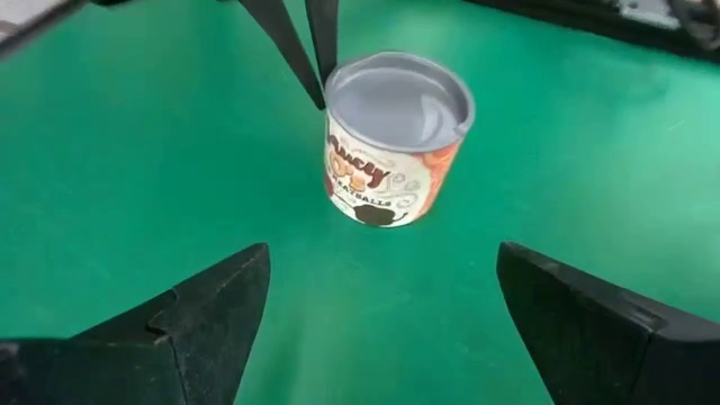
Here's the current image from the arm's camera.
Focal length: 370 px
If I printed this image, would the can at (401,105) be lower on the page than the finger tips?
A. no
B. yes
A.
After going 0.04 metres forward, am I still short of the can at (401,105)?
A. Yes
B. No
A.
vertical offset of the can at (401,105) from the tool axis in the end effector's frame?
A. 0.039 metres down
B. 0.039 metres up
B.
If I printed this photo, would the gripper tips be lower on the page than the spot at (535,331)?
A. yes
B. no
B.
